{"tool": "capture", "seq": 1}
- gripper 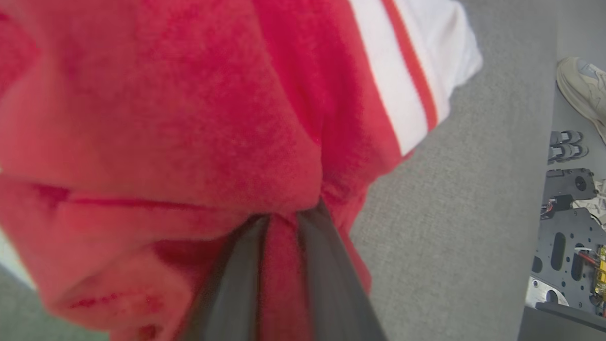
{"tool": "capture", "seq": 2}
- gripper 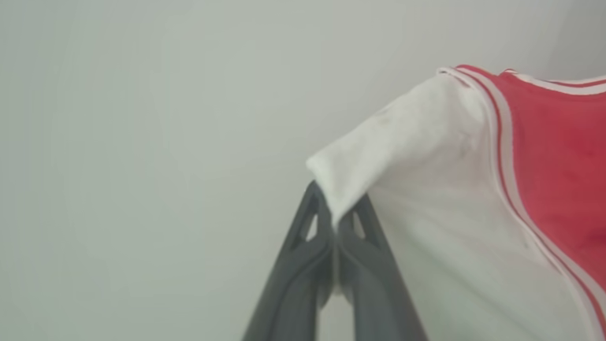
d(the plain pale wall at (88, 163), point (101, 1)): 14.0 centimetres
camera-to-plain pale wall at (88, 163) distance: 36.4 centimetres
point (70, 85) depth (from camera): 34.4 centimetres
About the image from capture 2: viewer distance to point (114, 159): 36.8 centimetres
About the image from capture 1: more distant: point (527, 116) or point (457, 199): point (527, 116)
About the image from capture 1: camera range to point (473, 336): 12.4 centimetres
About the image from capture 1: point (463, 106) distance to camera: 13.5 centimetres
